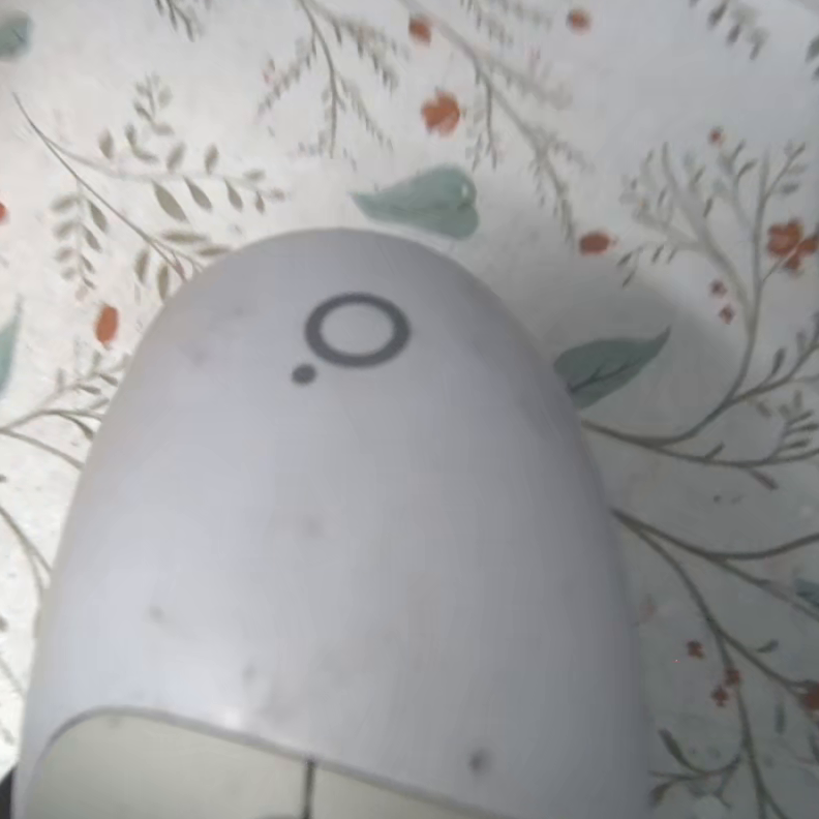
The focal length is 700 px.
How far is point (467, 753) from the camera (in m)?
0.057
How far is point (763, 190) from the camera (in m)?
0.183
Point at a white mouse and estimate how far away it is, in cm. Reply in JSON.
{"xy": [337, 809], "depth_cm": 5.6}
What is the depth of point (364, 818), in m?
0.056
